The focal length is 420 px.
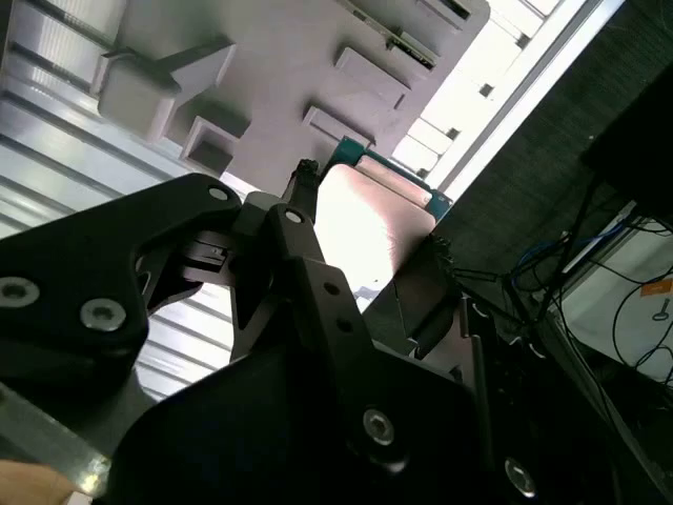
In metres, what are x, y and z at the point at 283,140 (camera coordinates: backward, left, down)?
(-0.335, 0.041, -0.088)

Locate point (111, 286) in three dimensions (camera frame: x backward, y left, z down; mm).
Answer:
(-69, 37, 6)

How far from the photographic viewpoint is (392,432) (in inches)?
2.47

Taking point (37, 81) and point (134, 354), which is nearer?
point (134, 354)

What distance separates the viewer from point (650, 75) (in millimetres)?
1065

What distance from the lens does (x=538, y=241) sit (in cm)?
134.4

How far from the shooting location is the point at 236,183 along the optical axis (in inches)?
14.33

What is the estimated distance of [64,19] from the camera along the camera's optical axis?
0.980 feet

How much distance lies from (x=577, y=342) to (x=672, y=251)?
1.346 feet

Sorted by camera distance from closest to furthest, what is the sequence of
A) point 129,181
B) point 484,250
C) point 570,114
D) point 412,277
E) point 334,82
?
point 412,277, point 334,82, point 129,181, point 570,114, point 484,250

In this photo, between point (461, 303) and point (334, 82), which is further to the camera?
point (334, 82)

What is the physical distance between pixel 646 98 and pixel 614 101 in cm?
7.3

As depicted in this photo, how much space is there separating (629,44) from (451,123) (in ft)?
3.402

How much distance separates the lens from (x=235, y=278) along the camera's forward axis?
0.108 m

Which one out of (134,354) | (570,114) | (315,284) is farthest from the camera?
(570,114)

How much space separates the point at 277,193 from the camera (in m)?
0.361

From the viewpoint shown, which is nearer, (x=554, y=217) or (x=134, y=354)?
(x=134, y=354)

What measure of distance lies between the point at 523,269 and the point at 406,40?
3.724 feet

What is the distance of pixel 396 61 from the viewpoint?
0.986ft

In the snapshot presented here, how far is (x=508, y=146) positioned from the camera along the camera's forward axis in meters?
1.182

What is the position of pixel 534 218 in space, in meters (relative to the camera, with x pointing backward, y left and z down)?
(-1.301, -0.627, -0.101)

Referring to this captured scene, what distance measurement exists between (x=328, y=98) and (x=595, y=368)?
1.651 metres

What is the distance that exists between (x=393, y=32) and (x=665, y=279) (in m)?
1.355
